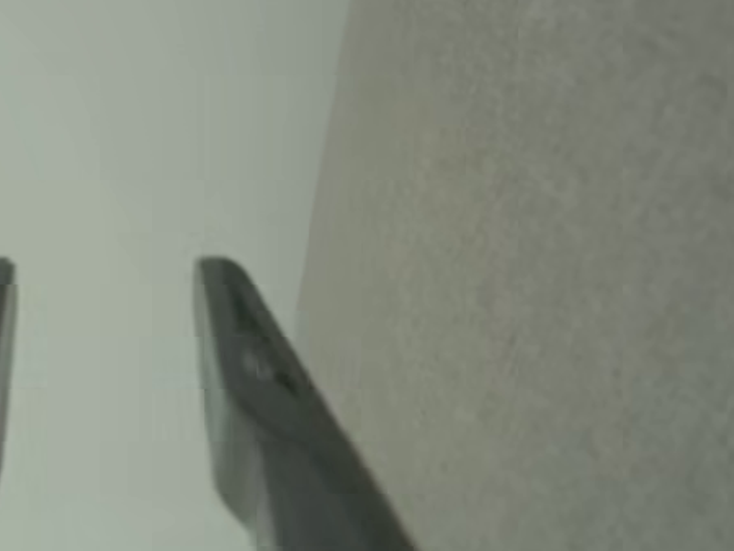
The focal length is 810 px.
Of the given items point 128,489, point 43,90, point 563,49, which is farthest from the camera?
point 128,489

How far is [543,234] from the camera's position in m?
0.245

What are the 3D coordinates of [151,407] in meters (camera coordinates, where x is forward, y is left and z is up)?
(0.851, 0.227, -0.146)

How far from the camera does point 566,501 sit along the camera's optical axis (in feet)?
0.800

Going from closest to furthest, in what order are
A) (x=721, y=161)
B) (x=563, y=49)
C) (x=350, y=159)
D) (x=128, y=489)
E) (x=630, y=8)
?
(x=721, y=161), (x=630, y=8), (x=563, y=49), (x=350, y=159), (x=128, y=489)

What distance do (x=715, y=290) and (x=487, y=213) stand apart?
0.089 meters

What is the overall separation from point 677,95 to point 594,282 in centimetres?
5.0

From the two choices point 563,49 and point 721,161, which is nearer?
point 721,161

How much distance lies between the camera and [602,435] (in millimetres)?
228

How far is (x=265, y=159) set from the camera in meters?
0.698

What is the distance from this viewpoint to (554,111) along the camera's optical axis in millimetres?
237

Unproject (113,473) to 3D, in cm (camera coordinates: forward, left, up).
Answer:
(90.3, 28.6, -23.3)

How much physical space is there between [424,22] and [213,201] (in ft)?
1.398

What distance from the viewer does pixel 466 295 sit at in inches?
11.30

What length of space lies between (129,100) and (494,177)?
436mm

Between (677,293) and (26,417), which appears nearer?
(677,293)

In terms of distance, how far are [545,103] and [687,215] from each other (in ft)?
0.189

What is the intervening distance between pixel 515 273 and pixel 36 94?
473 millimetres

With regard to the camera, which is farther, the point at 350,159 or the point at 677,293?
the point at 350,159

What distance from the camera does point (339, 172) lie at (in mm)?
413

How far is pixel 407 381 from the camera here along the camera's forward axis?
13.29 inches

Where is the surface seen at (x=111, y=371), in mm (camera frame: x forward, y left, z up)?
(803, 257, -102)

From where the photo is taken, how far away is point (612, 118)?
217mm
